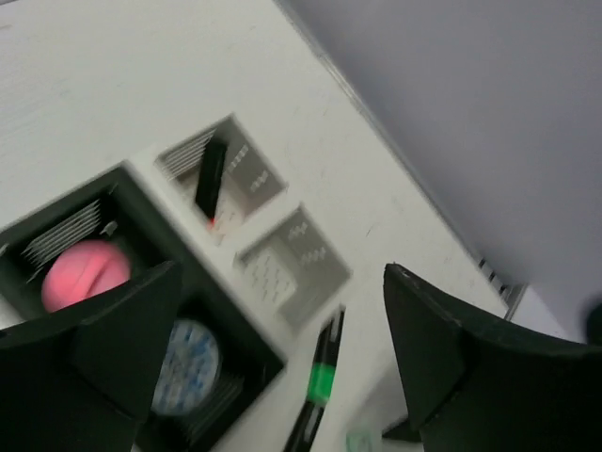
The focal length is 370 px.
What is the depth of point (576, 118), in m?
0.432
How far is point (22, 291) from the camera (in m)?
0.212
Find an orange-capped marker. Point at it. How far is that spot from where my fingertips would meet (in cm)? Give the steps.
Where the fingertips would meet: pixel (280, 271), depth ≈ 14.9 cm
Orange-capped marker: pixel (209, 180), depth ≈ 34.1 cm
Forward = object depth - fingertip depth = 34.1 - 14.9 = 19.2 cm
Right of the fingertips ≈ -7.3 cm
Down from the fingertips ≈ -6.2 cm
Total distance = √(forward² + right² + down²) = √(19.2² + (-7.3)² + (-6.2)²) = 21.5 cm
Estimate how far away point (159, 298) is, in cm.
12.8
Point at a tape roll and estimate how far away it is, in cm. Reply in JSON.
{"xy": [185, 365], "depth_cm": 27.0}
